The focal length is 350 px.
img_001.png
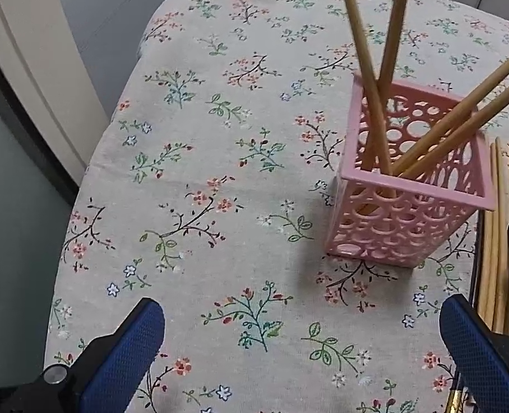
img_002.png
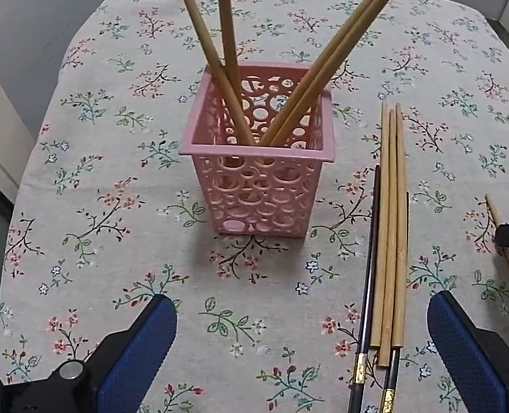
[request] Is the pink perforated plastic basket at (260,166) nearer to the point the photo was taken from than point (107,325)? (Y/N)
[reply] Y
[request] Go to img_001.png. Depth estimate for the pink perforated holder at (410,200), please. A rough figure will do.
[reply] 6 inches
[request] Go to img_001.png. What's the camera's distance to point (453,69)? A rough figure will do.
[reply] 13 inches
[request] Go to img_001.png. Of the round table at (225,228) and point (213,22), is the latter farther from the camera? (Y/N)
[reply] Y
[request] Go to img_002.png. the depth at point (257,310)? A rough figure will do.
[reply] 9 inches
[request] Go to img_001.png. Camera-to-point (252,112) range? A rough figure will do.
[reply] 11 inches
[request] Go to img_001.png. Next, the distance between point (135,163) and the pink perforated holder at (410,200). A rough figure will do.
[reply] 8 inches
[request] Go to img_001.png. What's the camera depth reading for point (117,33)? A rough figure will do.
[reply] 19 inches
